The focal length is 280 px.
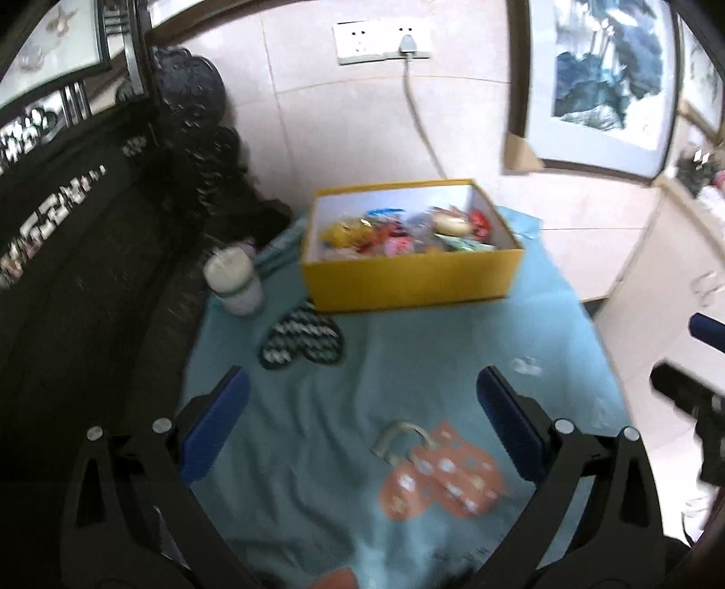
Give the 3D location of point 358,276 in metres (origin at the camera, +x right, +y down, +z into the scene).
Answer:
(-0.005, -0.019, 0.396)

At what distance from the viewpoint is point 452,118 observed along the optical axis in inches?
18.59

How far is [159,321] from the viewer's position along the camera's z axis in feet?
1.19

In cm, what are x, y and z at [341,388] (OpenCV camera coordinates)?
(-2.9, 14.1, 38.0)

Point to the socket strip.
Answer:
[383, 41]

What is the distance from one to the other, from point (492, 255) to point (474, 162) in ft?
1.01

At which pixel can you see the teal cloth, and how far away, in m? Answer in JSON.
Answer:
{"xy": [316, 435], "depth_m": 0.335}

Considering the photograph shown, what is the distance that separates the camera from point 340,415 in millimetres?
353

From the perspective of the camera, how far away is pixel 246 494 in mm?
273

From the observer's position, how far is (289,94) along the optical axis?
1.399 feet

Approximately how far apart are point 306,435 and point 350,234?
0.34 metres

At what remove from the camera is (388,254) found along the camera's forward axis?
448mm

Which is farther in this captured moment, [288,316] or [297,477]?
[288,316]

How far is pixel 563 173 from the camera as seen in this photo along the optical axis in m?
0.54

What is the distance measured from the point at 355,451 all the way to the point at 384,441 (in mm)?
40

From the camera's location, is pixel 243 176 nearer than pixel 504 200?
Yes

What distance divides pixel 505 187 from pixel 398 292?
430 millimetres

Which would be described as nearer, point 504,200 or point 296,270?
point 296,270

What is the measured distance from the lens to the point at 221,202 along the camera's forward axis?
0.51 meters
